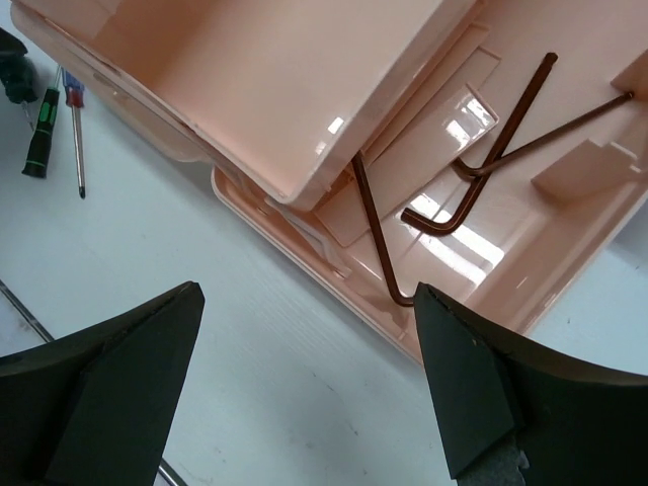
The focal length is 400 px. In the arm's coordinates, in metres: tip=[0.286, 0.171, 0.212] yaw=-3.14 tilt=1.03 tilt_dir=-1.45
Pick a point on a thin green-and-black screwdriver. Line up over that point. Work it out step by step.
Thin green-and-black screwdriver: at (42, 141)
Spot straight below the gripper: (343, 296)
Offset right in the picture ≈ -0.332 m
Offset up in the picture ≈ 0.160 m
Picture right, in the arm's axes = (cos(yaw), sin(yaw)) = (cos(-3.14), sin(-3.14)) = (-1.000, -0.002)
Picture up, in the arm's axes = (-sin(yaw), cos(yaw)) = (0.002, -1.000)
Move = offset right * picture right + offset up * picture up = -0.332 * (-1.000, -0.002) + 0.160 * (0.002, -1.000) = (0.332, -0.159) m
Target = tip + move = (0.286, 0.171) + (0.332, -0.159) = (0.618, 0.012) m
Distance to move = sqrt(0.332^2 + (-0.159)^2) = 0.368 m
Lined up before the move (within 0.02 m)? 0.368 >= 0.02, so no
